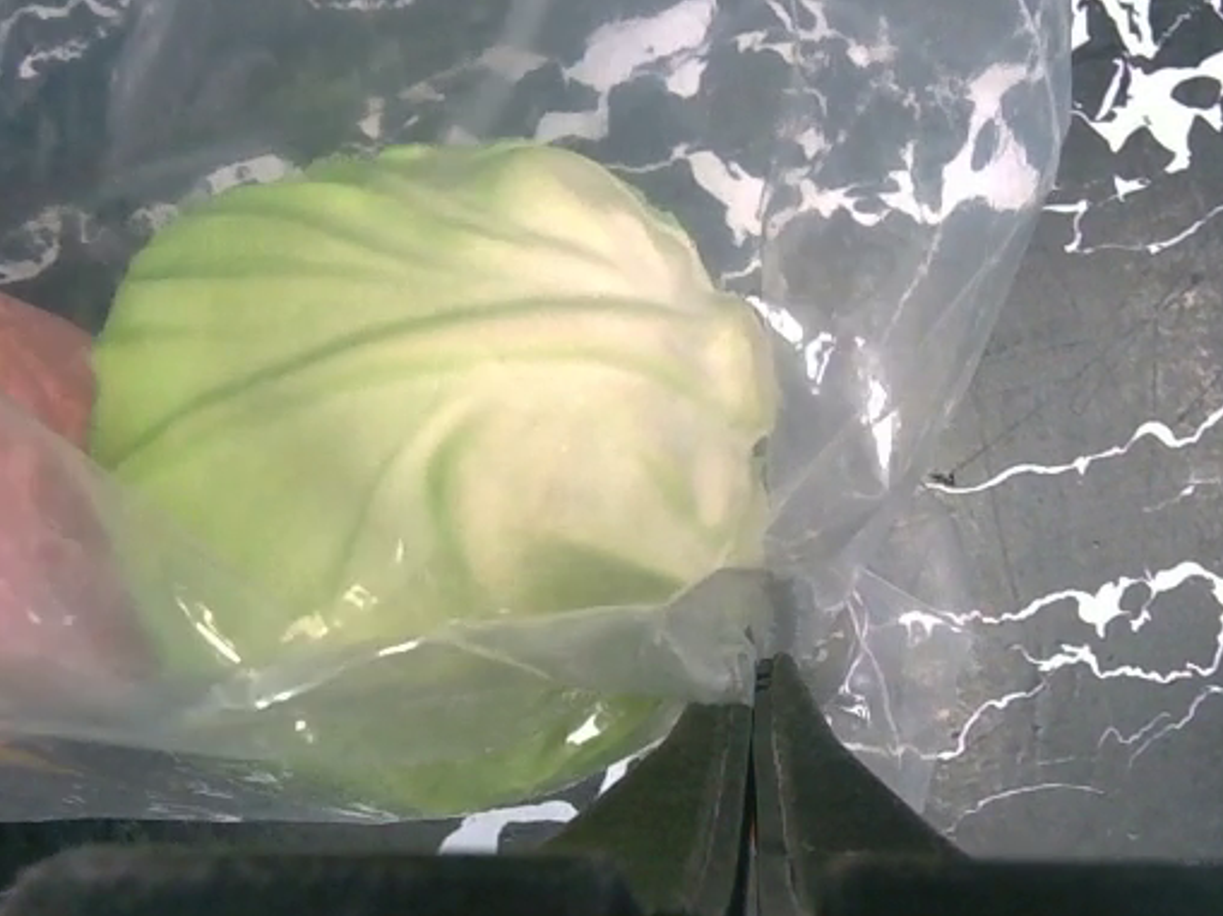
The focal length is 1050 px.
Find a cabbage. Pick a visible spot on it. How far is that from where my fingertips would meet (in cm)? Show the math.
Where the fingertips would meet: at (752, 673), depth ~ 14.9 cm
Cabbage: at (443, 390), depth ~ 12.5 cm
Forward = object depth - fingertip depth = 12.5 - 14.9 = -2.4 cm
Right of the fingertips ~ -3.7 cm
Down from the fingertips ~ -3.7 cm
Straight-line distance = sqrt(forward**2 + right**2 + down**2) = sqrt((-2.4)**2 + (-3.7)**2 + (-3.7)**2) = 5.8 cm
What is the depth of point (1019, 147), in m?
0.202
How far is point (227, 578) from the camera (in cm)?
12.7
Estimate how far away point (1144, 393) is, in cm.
20.7
